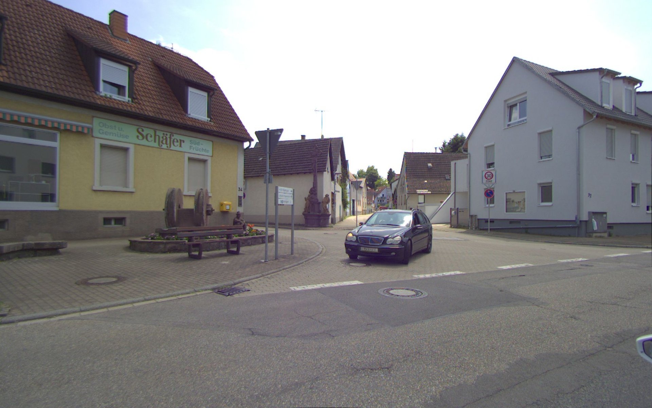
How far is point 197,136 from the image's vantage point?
15569mm

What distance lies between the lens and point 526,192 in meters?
21.4

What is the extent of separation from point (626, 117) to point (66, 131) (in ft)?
90.4

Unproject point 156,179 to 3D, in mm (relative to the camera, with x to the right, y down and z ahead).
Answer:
(-7223, -1108, 14070)

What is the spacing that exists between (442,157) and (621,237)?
32.5m

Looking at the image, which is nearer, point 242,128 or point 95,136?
point 95,136

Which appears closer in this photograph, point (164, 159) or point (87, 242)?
point (87, 242)

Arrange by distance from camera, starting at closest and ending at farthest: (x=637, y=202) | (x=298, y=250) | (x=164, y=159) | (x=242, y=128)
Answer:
(x=298, y=250) → (x=164, y=159) → (x=242, y=128) → (x=637, y=202)

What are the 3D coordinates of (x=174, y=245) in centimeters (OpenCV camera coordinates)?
(-439, 107, 953)

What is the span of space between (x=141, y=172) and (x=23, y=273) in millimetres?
7818

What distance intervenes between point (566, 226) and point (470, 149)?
925cm

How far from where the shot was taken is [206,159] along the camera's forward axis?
16.0 m

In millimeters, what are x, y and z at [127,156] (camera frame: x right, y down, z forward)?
(-7928, -1877, 13206)

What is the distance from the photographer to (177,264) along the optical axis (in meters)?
7.54

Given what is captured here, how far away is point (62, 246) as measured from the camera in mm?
9595

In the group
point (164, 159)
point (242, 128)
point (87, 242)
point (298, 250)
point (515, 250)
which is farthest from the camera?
point (242, 128)

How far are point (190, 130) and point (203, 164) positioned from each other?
1590mm

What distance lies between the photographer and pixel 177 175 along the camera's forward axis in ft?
48.5

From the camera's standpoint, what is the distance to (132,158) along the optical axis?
525 inches

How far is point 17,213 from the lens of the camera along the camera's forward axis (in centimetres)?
1058

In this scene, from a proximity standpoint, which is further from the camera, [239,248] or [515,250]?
[515,250]

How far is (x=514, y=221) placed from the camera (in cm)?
2236

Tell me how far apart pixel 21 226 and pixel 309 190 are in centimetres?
1636
